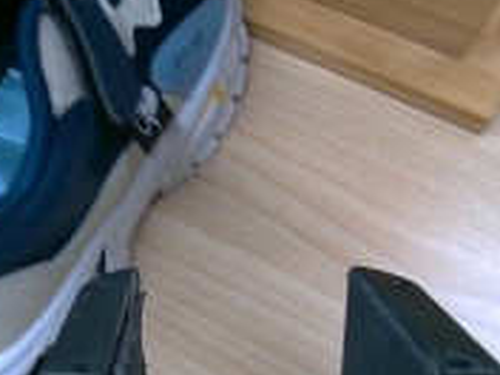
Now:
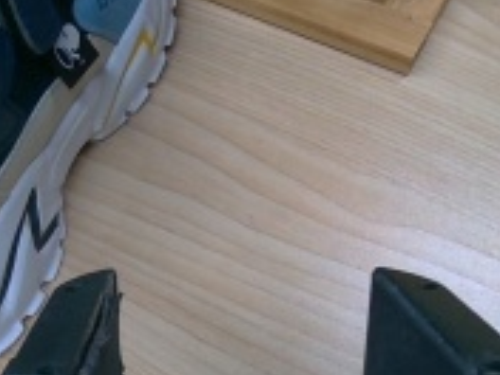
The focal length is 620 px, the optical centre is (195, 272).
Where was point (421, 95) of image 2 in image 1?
[496, 155]
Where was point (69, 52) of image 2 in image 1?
[146, 116]
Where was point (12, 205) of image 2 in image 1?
[83, 267]
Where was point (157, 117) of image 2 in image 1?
[224, 169]
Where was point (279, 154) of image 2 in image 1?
[348, 213]
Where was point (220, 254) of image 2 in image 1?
[285, 315]
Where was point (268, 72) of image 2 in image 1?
[338, 125]
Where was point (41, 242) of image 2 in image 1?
hidden
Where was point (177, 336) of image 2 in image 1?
out of view
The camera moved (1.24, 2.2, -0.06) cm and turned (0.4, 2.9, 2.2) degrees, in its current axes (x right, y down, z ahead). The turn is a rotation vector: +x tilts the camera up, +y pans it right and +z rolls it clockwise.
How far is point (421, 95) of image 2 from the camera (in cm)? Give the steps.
In image 1: (496, 155)
Lens distortion: small
Without the rotation = (496, 155) rotated by (-0.4, -2.9, -2.2) degrees = (453, 151)
Disparity in y = 151 − 95 = 56 px
Pixels from centre = 151 − 272 = -121 px
Depth = (focal length × move down − pixels from centre × move ahead) / disparity = (620 × 2.2 − (-121) × (-0.06)) / 56 = (1364 − 7.26) / 56 = 1356.74 / 56 = 24.2 cm
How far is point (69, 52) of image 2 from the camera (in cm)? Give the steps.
In image 1: (146, 116)
Lens distortion: small
Without the rotation = (146, 116) rotated by (-0.4, -2.9, -2.2) degrees = (108, 122)
Disparity in y = 122 − 52 = 70 px
Pixels from centre = 122 − 272 = -150 px
Depth = (focal length × move down − pixels from centre × move ahead) / disparity = (620 × 2.2 − (-150) × (-0.06)) / 70 = (1364 − 9) / 70 = 1355 / 70 = 19.4 cm
